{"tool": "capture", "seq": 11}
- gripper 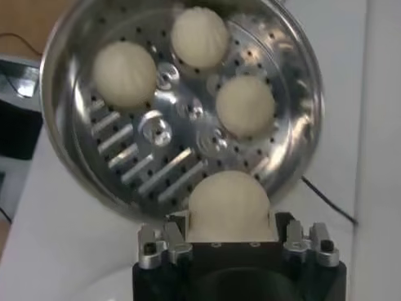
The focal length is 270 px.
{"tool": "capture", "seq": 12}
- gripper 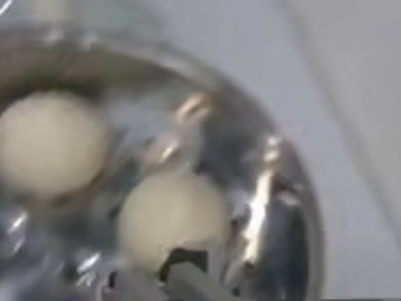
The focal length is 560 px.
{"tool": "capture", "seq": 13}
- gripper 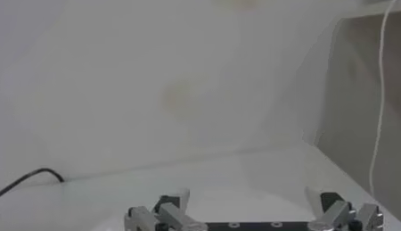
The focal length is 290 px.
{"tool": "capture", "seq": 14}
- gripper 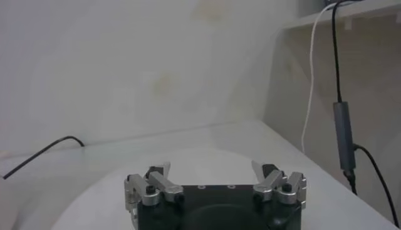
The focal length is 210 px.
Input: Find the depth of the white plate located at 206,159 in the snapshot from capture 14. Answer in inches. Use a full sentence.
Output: The white plate located at 206,159 in the snapshot from capture 14 lies at roughly 16.3 in from the camera.
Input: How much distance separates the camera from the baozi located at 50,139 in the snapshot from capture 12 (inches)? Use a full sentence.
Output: From where the picture was taken, the baozi located at 50,139 in the snapshot from capture 12 is about 15.7 in away.
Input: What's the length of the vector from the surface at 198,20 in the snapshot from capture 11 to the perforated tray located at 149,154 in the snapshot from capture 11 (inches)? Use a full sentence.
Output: The Euclidean distance from the surface at 198,20 in the snapshot from capture 11 to the perforated tray located at 149,154 in the snapshot from capture 11 measures 6.9 in.
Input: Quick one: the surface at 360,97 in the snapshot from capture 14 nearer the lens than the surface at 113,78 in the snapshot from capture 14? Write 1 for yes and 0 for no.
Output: 0
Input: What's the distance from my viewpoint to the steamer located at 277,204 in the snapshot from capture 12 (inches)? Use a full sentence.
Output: The steamer located at 277,204 in the snapshot from capture 12 has a depth from the camera of 15.1 in.
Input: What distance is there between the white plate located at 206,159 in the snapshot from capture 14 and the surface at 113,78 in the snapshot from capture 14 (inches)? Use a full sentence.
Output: The estimated distance from the surface at 113,78 in the snapshot from capture 14 to the white plate located at 206,159 in the snapshot from capture 14 is 13.6 in.
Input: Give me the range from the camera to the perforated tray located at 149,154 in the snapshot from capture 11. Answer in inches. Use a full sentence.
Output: The perforated tray located at 149,154 in the snapshot from capture 11 is at a depth of 13.2 in.
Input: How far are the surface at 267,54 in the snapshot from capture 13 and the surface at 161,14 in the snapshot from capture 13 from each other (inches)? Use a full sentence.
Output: A string stretched from the surface at 267,54 in the snapshot from capture 13 to the surface at 161,14 in the snapshot from capture 13 would measure 8.6 in.
